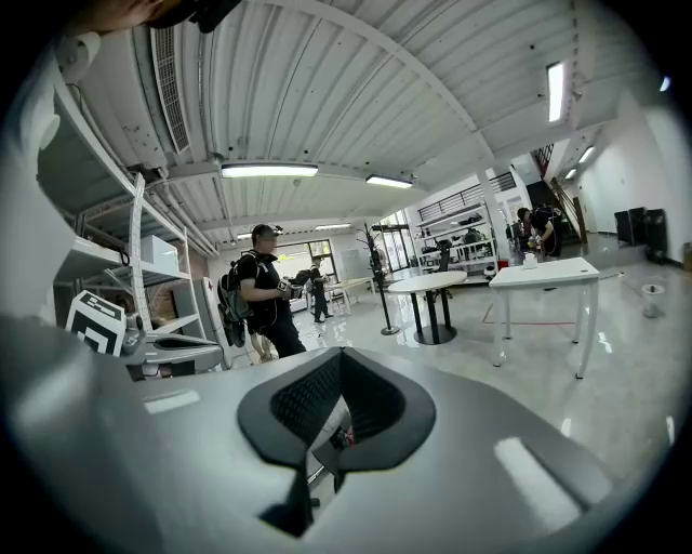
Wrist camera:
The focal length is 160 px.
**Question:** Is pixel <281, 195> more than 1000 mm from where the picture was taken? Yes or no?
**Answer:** yes

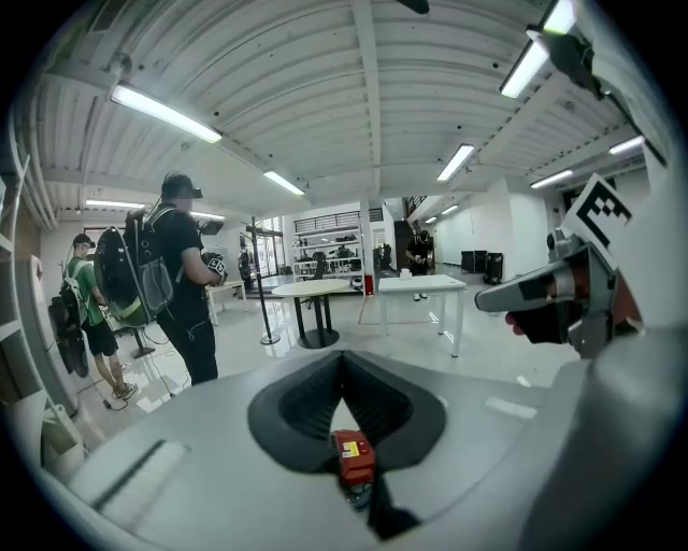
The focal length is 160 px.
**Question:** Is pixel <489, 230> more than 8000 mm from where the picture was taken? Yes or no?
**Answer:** no

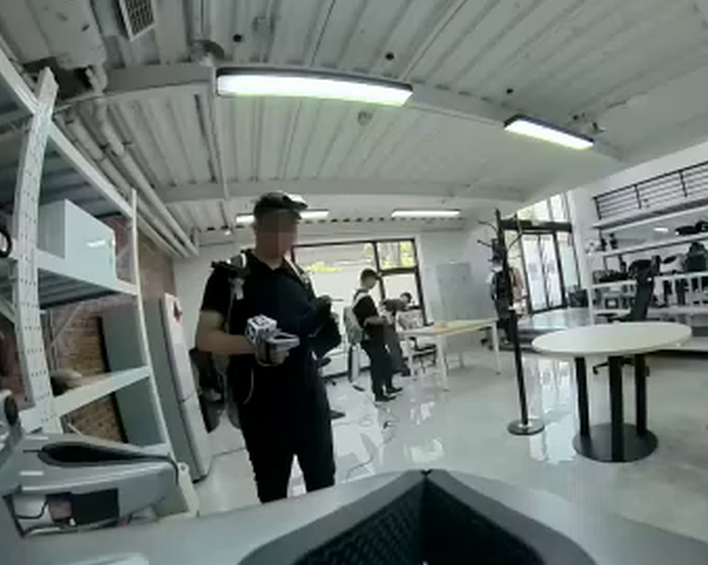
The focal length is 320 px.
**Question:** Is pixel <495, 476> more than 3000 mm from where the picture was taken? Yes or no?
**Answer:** no

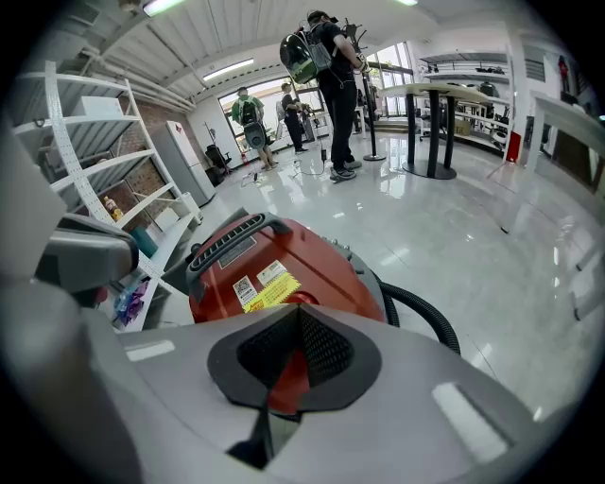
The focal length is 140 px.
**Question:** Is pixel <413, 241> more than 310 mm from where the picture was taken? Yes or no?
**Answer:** yes

